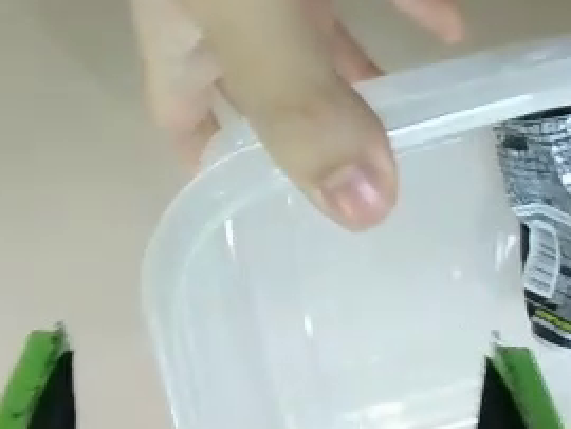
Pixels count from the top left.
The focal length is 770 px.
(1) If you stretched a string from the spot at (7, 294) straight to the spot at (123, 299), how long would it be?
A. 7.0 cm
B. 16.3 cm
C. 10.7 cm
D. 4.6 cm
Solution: A
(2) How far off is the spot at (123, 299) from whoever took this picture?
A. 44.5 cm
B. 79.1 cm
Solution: A
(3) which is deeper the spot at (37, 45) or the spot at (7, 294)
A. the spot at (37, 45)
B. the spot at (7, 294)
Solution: B
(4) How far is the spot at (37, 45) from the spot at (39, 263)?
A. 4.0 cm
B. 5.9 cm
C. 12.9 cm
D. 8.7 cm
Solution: C
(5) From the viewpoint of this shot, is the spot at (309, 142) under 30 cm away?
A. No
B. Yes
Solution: B
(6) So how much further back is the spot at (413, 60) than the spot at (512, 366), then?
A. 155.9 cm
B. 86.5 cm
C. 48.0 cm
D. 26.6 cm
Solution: D
